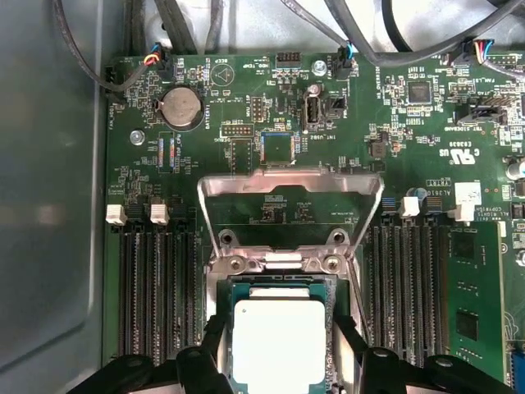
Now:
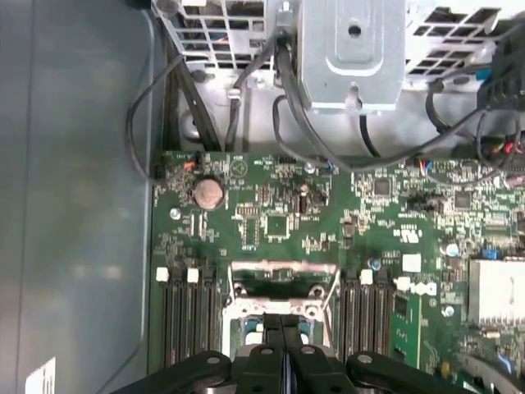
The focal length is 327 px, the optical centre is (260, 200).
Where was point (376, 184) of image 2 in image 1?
[410, 88]
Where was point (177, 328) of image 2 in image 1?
[142, 297]
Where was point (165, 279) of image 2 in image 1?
[119, 221]
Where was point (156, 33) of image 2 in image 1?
out of view
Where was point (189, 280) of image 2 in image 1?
[154, 221]
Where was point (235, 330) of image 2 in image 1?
[222, 297]
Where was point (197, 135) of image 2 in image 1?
[168, 43]
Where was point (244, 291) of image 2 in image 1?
[234, 240]
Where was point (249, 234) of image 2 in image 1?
[240, 161]
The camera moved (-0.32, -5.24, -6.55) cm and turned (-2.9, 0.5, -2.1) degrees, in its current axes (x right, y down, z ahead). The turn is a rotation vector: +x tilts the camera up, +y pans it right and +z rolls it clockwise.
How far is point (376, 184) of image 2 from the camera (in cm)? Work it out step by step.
In image 1: (410, 88)
Lens distortion: small
Corrected for the turn = (410, 88) rotated by (2.9, -0.5, 2.1) degrees = (414, 75)
Shift in y = 75 - 184 = -109 px
Pixels from centre = 75 - 200 = -125 px
Depth = (focal length * move down - pixels from centre * move ahead) / shift = (327 * (-5.24) - (-125) * (-6.55)) / (-109) = (-1713.48 - 818.75) / (-109) = -2532.23 / (-109) = 23.2 cm
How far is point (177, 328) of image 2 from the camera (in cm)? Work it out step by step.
In image 1: (142, 297)
Lens distortion: small
Corrected for the turn = (142, 297) rotated by (2.9, -0.5, 2.1) degrees = (137, 275)
Shift in y = 275 - 328 = -53 px
Pixels from centre = 275 - 200 = 75 px
Depth = (focal length * move down - pixels from centre * move ahead) / shift = (327 * (-5.24) - 75 * (-6.55)) / (-53) = (-1713.48 - (-491.25)) / (-53) = -1222.23 / (-53) = 23.1 cm
